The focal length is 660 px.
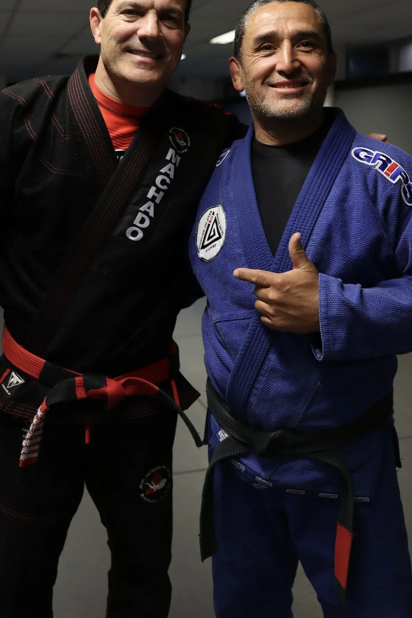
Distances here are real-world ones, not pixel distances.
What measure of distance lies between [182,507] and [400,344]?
1626 mm

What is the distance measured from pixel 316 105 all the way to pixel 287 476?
0.70m

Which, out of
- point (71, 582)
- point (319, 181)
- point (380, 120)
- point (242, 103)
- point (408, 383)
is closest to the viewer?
point (319, 181)

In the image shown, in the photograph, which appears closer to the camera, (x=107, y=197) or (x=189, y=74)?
(x=107, y=197)

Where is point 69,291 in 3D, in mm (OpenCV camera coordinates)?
(-277, -36, 1333)

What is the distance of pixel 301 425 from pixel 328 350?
0.56ft

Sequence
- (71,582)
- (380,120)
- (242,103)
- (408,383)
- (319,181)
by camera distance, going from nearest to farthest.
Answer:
(319,181), (71,582), (408,383), (380,120), (242,103)

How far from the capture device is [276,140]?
1.27 meters

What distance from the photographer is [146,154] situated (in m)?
1.34

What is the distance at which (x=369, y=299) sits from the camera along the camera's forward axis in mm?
1107

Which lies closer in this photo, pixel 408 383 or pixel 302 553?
pixel 302 553

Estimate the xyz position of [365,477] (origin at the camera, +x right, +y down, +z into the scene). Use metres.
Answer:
(0.29, 0.31, 1.23)

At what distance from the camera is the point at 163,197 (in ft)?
4.45

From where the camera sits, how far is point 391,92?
7108 mm

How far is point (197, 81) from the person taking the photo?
36.3 feet

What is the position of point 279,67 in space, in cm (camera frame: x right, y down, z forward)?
(13, -44, 119)

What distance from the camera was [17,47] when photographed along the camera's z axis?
7.63 meters

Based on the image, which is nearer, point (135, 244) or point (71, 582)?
point (135, 244)

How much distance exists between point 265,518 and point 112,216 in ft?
2.23

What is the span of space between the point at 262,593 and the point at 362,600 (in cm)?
22

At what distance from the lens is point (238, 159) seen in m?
1.31

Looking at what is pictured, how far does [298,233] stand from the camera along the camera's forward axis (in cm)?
108

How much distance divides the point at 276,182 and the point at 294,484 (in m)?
0.56
